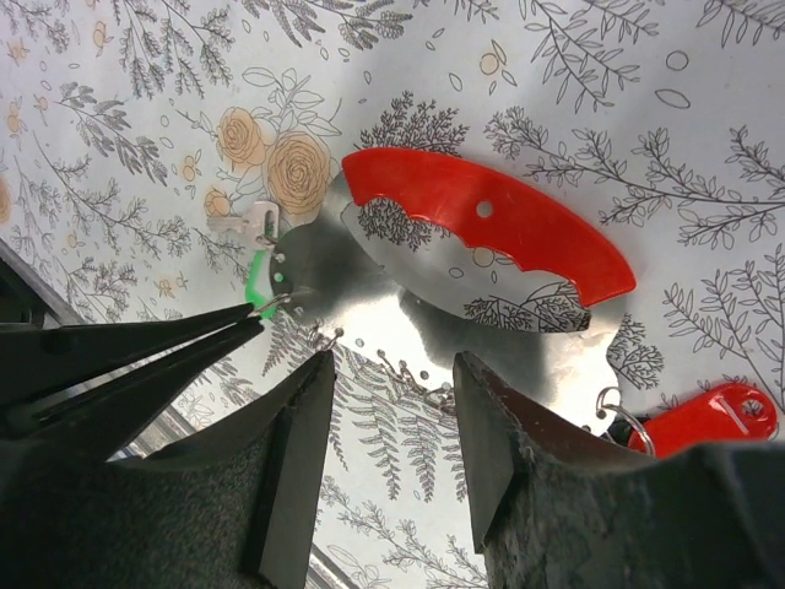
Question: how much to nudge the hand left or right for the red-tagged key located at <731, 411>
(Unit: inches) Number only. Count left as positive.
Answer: -4.5

